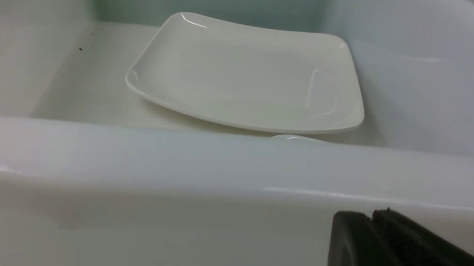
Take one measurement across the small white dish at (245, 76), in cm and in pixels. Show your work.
Physical span ~ 24.6 cm
Opposite edges: (137, 58), (360, 93)
Apparent span = sqrt((360 - 137)**2 + (93 - 58)**2) = 226 px
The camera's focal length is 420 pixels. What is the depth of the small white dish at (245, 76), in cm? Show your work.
Depth = focal length * physical span / apparent span = 420 * 24.6 / 226 = 45.7 cm
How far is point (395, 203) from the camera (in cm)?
13.0
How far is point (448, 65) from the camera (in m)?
0.323
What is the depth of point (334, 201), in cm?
12.9
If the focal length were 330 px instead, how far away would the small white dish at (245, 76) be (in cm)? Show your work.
Depth = focal length * physical span / apparent span = 330 * 24.6 / 226 = 35.9 cm
